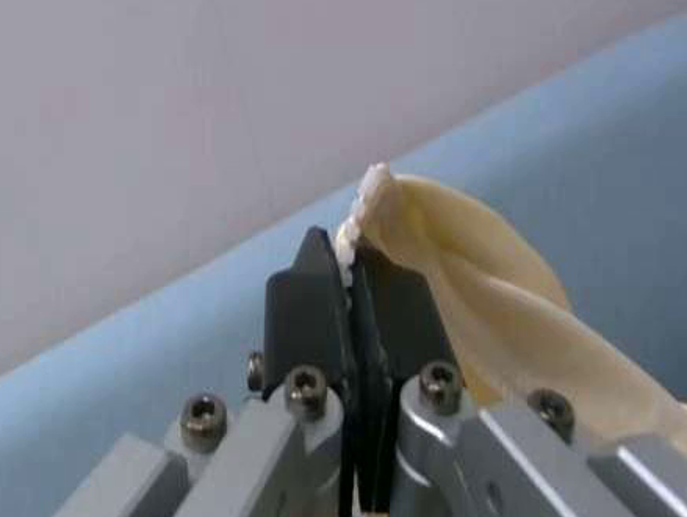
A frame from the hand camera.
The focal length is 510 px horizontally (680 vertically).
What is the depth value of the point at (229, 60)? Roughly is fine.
around 61 cm
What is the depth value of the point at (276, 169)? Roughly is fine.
around 65 cm
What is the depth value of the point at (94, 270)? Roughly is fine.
around 61 cm
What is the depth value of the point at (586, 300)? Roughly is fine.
around 62 cm
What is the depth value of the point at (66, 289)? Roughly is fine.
around 60 cm
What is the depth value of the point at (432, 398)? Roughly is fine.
around 9 cm
